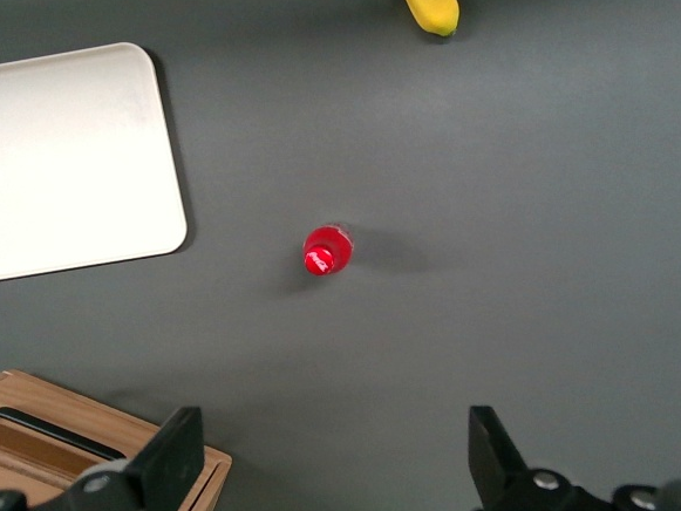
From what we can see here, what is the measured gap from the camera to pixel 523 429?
0.63 metres

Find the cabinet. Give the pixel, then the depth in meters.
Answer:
[121, 430], 0.620 meters

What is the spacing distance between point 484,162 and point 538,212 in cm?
9.9

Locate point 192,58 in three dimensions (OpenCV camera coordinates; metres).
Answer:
(-0.189, -0.253, 0.586)

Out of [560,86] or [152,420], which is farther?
[152,420]

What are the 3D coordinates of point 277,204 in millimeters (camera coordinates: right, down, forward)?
(-83, -68, 605)

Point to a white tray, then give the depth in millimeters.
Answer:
(74, 154), 609 millimeters

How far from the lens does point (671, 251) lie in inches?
22.98

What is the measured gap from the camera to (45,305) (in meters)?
0.64

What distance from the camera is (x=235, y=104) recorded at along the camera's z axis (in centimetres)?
59.1

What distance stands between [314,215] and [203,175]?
0.16 metres

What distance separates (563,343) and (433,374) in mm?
184

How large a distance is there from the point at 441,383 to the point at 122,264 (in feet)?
1.54

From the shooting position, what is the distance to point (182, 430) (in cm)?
12.8

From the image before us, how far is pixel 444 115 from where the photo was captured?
577mm

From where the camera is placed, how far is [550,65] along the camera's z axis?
56.2 cm

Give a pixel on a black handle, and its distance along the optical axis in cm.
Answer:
(49, 433), 54.2 cm

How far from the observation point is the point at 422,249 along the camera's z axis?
1.974 ft

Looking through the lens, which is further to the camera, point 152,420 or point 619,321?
point 152,420

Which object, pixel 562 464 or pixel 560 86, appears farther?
pixel 562 464

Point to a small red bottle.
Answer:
(327, 250)
